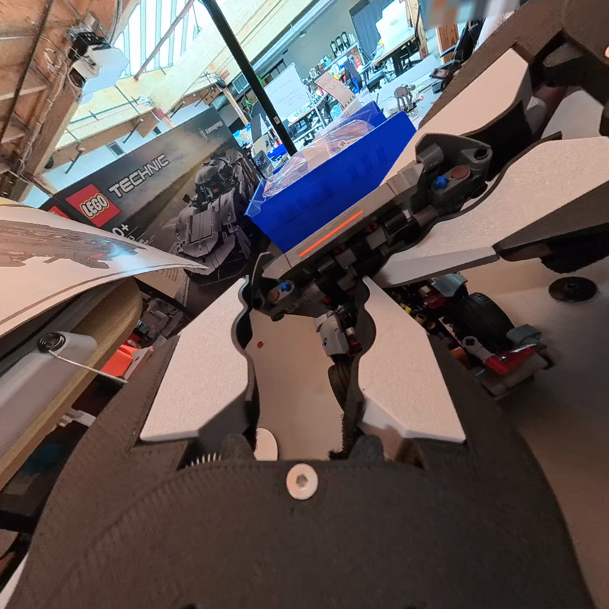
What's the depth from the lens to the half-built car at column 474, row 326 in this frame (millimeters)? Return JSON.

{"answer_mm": 156}

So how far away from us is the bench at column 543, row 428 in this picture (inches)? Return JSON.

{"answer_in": 5.7}

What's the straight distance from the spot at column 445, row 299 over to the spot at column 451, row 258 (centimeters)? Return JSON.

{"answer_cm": 6.3}

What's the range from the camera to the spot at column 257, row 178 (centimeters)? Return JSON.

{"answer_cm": 58.8}

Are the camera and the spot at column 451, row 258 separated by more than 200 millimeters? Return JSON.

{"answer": false}

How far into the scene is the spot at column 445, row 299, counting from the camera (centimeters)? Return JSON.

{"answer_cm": 16.6}

